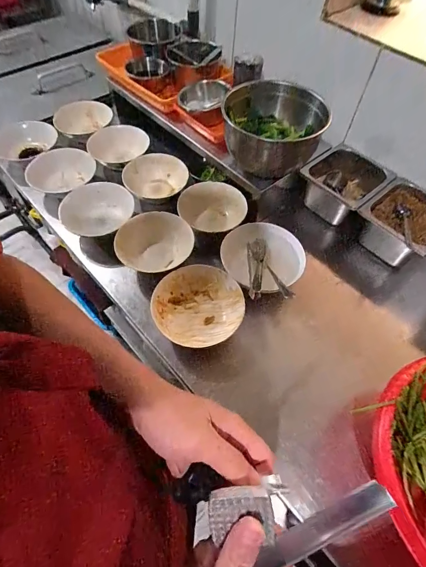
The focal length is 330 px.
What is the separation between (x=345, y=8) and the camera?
0.743 metres

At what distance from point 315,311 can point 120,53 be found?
0.868m

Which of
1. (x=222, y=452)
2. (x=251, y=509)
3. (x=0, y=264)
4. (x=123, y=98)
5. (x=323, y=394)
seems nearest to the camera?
(x=251, y=509)

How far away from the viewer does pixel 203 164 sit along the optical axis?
0.856 meters

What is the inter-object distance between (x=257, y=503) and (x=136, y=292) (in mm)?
502

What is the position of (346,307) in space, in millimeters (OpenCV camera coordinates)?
(272, 50, 670)

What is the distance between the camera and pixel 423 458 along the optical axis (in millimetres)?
478

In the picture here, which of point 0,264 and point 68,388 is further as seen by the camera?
point 0,264

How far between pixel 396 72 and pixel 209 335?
2.131 feet

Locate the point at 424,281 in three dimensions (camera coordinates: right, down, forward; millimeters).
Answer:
(494, -4, 767)

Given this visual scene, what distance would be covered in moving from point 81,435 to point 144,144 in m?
0.803

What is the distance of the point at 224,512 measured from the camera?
22.9 centimetres

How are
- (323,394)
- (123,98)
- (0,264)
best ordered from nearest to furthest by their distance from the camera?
(0,264) < (323,394) < (123,98)

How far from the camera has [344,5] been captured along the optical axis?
0.737 metres

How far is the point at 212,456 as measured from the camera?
25.3 cm

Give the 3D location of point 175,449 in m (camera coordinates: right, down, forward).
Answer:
(-0.029, 0.129, 0.255)

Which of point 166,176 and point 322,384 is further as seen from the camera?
point 166,176

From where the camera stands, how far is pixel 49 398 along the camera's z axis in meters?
0.267

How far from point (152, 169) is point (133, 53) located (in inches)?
13.42

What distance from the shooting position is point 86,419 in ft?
0.898

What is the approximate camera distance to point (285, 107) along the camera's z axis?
2.350 ft

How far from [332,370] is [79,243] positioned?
58.2 cm

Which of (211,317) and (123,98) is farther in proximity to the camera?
(123,98)
